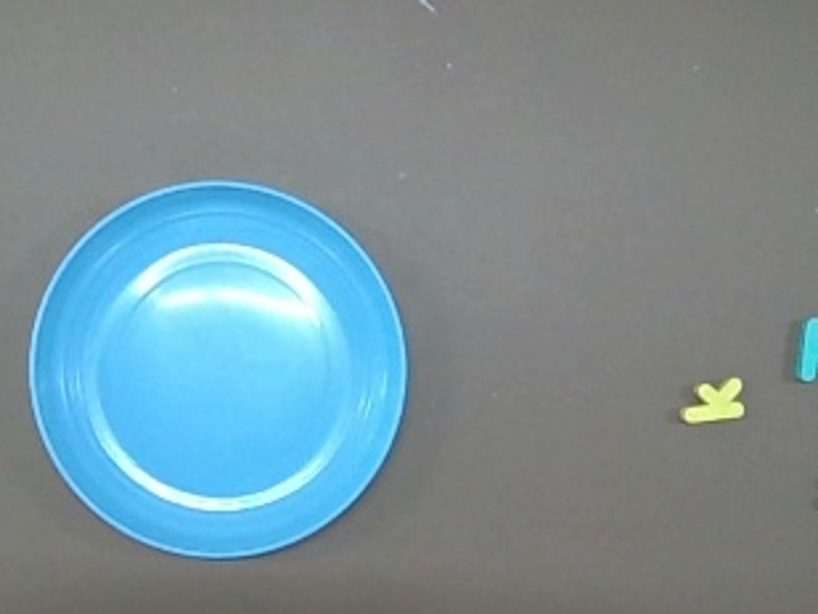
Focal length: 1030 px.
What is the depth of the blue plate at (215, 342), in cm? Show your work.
Physical size: about 19.8 cm
Opposite edges: (218, 183), (218, 557)
Size in the image = 557 - 183 = 374 px
Distance from the camera = focal length * physical size / size in the image = 1030 * 19.8 / 374 = 54.5 cm
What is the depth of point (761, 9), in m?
0.561
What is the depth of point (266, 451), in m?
0.559
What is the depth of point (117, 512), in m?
0.548
